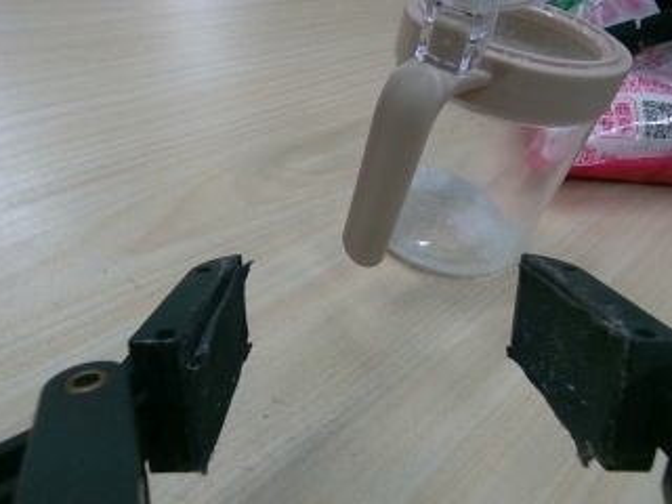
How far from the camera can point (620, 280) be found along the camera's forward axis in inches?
8.30

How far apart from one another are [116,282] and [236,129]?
12.0cm

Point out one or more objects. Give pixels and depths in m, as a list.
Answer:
- jar [488, 200]: 0.167 m

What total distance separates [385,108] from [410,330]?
0.275 feet

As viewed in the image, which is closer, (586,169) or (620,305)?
(620,305)

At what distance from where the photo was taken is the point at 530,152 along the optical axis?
15.2 cm

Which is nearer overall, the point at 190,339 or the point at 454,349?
the point at 190,339

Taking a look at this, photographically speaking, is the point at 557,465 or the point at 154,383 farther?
the point at 557,465

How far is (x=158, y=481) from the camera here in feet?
0.363

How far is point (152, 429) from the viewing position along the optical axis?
7.0cm

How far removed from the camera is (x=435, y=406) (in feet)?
0.495

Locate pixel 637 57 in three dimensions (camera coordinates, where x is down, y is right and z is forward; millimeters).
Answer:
(-128, 199, 295)

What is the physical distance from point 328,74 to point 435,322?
0.219 meters

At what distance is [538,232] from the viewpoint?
22.8cm

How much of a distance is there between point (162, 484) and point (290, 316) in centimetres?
7.0

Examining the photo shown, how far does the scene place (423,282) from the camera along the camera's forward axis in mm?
191

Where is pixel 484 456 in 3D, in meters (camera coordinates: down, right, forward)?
(0.064, 0.046, 0.141)

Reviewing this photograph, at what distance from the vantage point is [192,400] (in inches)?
2.70
